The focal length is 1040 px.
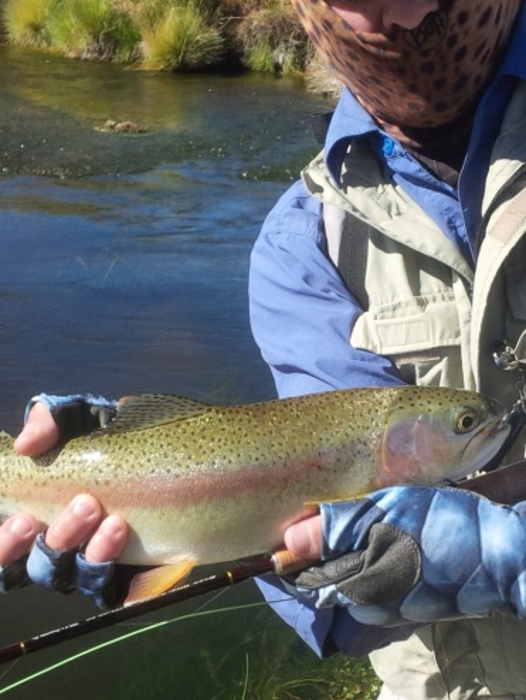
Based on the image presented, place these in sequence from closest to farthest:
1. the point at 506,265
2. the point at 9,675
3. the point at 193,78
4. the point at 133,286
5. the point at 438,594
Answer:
1. the point at 438,594
2. the point at 506,265
3. the point at 9,675
4. the point at 133,286
5. the point at 193,78

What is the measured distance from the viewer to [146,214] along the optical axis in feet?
38.0

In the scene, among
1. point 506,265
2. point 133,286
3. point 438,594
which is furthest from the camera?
point 133,286

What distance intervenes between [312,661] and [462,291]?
304 cm

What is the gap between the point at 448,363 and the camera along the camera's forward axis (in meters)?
2.66

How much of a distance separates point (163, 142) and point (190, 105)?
8.92 ft

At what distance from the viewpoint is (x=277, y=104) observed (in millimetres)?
17318

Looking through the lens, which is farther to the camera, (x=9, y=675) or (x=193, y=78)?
(x=193, y=78)

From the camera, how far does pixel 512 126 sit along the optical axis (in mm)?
2387

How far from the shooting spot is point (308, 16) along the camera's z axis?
2.65 m

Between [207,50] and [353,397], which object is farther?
[207,50]

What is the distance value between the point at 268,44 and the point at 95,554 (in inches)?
762

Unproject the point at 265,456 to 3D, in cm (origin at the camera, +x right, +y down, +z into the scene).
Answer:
(1, 28, 269)

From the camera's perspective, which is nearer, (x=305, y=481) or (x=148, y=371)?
(x=305, y=481)

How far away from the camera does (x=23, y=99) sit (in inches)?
661

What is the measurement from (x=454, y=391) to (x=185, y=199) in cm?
982

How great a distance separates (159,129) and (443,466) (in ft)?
43.7

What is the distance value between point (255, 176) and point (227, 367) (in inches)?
218

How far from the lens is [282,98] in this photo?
58.5ft

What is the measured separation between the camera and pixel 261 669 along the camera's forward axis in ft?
16.6

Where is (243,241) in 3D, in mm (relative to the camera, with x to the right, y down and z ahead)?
(-199, -1121, 10796)

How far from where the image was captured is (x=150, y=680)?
5.19 meters

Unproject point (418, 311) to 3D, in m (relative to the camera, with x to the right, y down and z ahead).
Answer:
(0.39, -0.10, 2.57)
